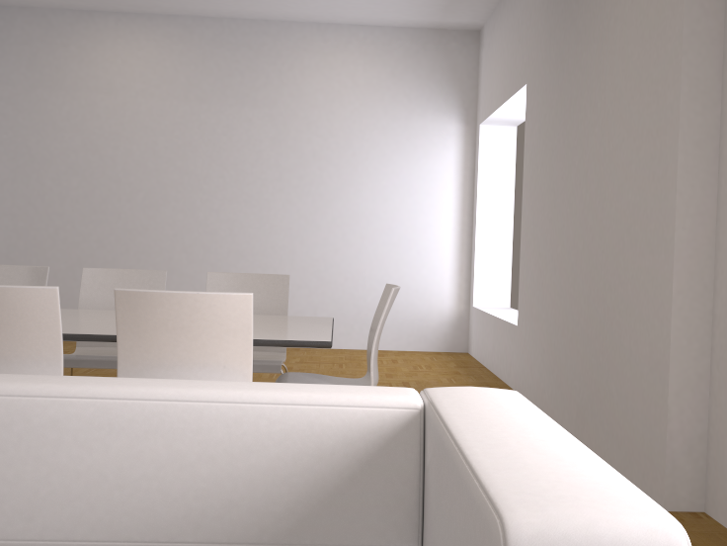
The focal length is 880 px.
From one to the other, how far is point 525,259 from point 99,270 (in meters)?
3.24

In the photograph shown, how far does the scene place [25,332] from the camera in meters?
3.06

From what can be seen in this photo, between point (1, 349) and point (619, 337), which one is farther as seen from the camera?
point (619, 337)

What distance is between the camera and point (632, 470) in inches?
165

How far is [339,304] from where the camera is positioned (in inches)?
374

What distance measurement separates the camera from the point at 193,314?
3035mm

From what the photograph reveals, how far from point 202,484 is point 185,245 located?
8225 millimetres

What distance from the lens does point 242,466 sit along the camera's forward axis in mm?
1395

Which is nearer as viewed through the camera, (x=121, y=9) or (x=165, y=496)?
(x=165, y=496)

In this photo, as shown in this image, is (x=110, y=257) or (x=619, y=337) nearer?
(x=619, y=337)

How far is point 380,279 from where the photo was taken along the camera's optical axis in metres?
9.49

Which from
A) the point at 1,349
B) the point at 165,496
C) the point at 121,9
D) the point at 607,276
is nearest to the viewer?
the point at 165,496

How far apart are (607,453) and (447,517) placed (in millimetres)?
3712

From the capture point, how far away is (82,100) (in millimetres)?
9349

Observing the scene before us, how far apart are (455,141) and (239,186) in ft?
7.82

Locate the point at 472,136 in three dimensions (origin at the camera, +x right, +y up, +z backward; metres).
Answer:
(1.19, 1.48, -9.48)

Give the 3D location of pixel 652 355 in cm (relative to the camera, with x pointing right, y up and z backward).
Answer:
(132, -38, -397)

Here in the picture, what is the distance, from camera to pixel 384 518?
1391 mm

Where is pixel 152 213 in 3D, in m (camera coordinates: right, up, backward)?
(-2.24, 0.64, -9.40)

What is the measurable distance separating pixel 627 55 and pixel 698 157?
949mm

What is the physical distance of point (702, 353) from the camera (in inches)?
148

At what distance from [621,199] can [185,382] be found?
11.3ft

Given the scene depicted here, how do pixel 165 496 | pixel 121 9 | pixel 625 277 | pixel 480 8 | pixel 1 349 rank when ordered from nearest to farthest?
pixel 165 496
pixel 1 349
pixel 625 277
pixel 480 8
pixel 121 9
